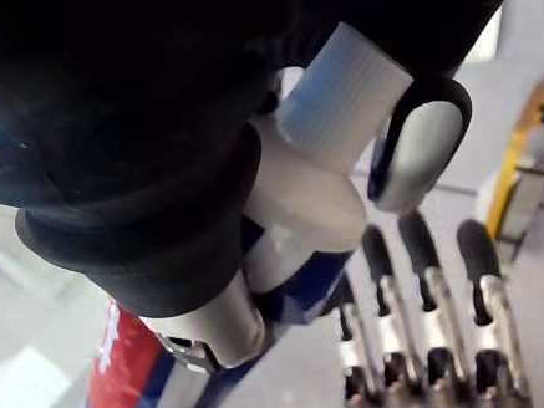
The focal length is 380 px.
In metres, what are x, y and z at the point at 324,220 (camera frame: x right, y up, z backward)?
(0.013, -0.004, -0.090)

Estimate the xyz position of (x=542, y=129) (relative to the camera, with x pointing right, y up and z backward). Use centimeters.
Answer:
(35.4, 9.7, -48.5)

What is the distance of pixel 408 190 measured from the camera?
0.13m

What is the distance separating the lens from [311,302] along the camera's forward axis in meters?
0.10

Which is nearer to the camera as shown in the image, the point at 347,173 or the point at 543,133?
the point at 347,173

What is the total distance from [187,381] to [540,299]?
0.79m

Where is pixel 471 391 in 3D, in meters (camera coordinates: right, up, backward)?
(0.093, -0.087, -0.164)

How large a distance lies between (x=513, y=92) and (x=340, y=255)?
0.50 metres

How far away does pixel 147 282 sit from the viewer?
2.81 inches

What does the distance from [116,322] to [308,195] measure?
7.2 centimetres

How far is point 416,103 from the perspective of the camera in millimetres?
100

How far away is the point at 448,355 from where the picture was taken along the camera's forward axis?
179mm

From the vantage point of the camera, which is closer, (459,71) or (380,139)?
(380,139)

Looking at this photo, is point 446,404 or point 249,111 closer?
point 249,111

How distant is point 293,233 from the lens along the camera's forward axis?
0.09 metres

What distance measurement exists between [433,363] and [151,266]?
6.47 inches

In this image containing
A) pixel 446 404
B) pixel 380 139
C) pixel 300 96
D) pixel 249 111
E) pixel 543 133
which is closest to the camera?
pixel 249 111

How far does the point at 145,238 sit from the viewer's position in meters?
0.06

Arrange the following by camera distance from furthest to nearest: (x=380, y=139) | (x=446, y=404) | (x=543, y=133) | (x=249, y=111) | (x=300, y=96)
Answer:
(x=543, y=133)
(x=446, y=404)
(x=380, y=139)
(x=300, y=96)
(x=249, y=111)

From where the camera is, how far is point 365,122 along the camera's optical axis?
0.09m

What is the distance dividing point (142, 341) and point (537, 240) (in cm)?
68.4

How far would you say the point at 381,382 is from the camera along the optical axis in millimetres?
183

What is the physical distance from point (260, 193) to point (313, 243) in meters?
0.02
